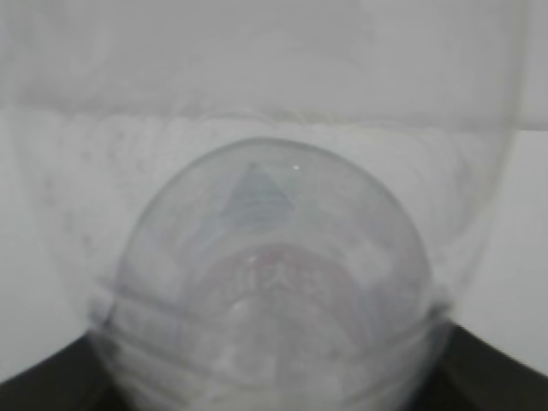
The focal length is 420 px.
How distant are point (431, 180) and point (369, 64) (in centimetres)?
10.8

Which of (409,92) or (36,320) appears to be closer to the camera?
(36,320)

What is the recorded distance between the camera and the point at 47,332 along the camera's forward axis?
0.708 feet

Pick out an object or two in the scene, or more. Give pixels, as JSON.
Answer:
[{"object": "clear ribbed bottle", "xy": [270, 283]}]

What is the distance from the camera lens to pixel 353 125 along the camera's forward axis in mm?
362

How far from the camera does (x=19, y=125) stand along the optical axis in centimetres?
34.7

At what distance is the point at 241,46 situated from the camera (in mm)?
345

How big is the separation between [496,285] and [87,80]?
344mm

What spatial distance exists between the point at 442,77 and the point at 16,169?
1.110ft

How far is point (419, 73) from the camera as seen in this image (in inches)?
13.65

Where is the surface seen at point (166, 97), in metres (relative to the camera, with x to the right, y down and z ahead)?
(-0.094, -0.080, 0.363)

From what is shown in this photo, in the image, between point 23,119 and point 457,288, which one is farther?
point 23,119

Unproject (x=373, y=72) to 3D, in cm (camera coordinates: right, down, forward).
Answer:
(8.1, -9.7, 34.8)

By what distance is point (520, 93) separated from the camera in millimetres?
356

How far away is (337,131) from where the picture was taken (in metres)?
0.355

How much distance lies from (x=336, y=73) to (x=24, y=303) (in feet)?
0.895

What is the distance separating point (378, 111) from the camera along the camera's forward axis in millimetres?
368
